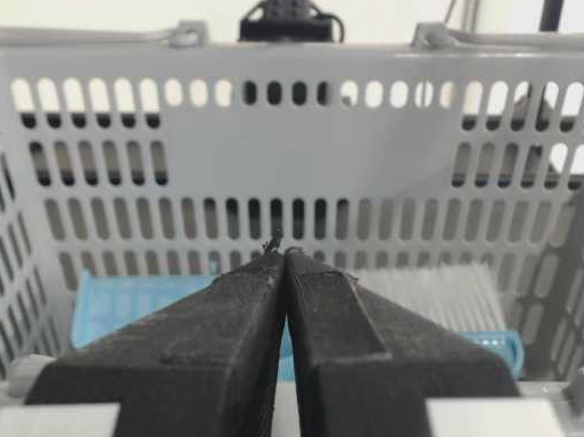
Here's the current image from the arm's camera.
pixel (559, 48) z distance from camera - 40 centimetres
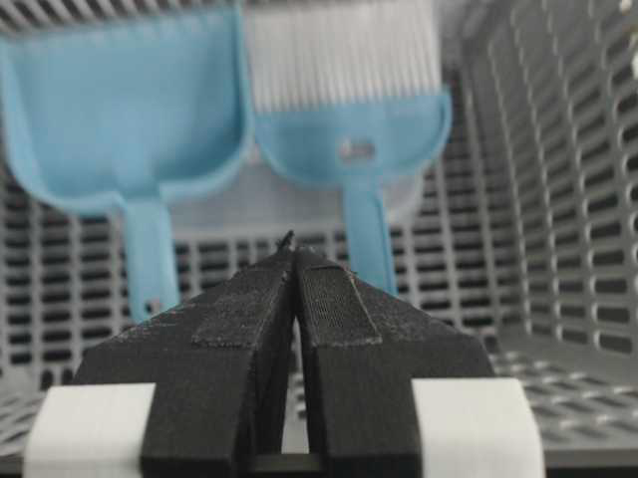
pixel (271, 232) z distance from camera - 40 centimetres
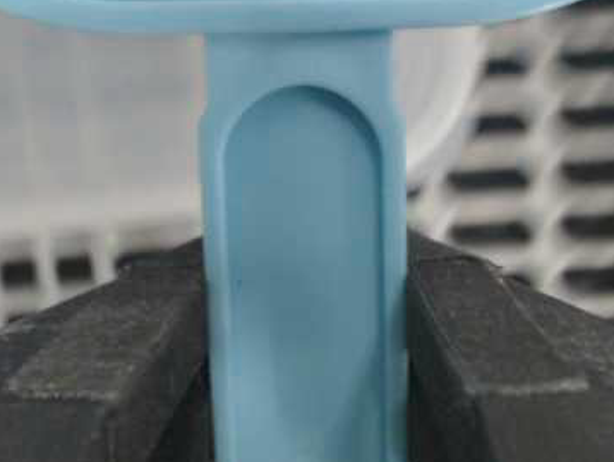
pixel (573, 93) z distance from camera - 29 centimetres
